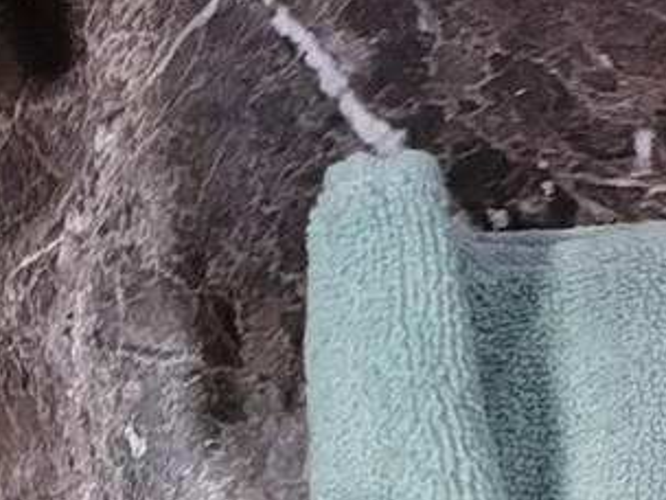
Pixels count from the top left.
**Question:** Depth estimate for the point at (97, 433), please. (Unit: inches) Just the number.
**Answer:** 6.2

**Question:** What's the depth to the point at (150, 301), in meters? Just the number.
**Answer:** 0.168

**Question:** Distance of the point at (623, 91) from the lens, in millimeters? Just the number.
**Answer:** 149

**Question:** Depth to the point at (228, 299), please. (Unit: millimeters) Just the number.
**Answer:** 160

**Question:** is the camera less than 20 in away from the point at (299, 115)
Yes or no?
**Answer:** Yes

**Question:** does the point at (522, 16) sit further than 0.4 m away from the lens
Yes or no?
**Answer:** No

